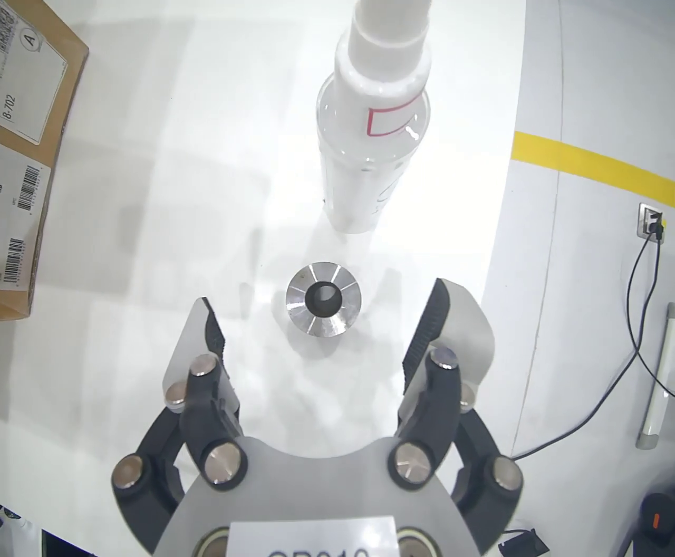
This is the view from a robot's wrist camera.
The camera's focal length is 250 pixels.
- Which is closer to the camera if you compare the spot at (x=349, y=521) and the spot at (x=539, y=508)?
- The spot at (x=349, y=521)
- The spot at (x=589, y=512) or the spot at (x=341, y=467): which one is farther away from the camera?
- The spot at (x=589, y=512)
- Range to the spot at (x=510, y=230)?
- 28.2 inches
